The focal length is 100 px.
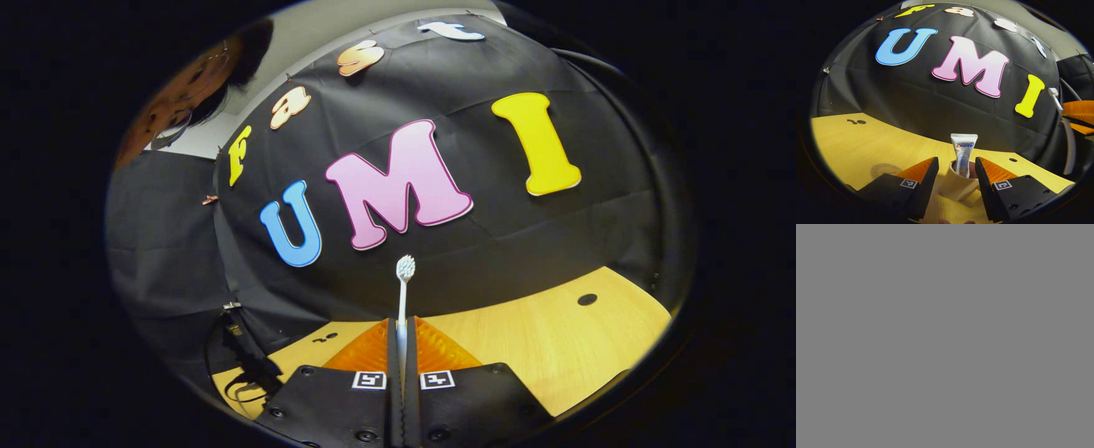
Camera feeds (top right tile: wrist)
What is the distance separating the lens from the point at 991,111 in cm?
46.2

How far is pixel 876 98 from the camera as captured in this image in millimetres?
464

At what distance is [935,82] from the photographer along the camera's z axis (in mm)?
441

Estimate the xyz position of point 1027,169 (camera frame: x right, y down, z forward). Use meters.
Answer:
(0.407, 0.335, 0.286)

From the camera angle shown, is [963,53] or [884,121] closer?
[963,53]

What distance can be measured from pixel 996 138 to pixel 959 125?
0.816ft

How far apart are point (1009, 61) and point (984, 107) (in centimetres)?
35.7

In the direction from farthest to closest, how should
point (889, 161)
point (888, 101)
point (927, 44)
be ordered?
point (888, 101) > point (927, 44) > point (889, 161)

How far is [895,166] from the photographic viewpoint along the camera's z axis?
21.8cm

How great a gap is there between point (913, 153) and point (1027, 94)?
2.219 ft

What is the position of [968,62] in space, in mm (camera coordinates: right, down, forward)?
(103, -273, 416)

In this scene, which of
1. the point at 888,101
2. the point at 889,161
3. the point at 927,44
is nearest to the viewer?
the point at 889,161

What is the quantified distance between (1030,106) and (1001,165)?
435 mm

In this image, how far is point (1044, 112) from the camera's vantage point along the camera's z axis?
443 millimetres

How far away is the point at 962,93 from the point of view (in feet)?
1.475

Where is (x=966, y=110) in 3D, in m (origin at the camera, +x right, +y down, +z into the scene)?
(0.103, -0.006, 0.466)

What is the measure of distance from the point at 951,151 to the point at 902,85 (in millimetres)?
428

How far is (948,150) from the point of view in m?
0.435

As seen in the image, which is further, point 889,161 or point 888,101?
point 888,101

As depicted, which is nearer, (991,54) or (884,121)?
(991,54)

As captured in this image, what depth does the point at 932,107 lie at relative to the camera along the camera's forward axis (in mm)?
472

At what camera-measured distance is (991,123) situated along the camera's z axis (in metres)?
0.475

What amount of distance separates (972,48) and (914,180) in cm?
57.6
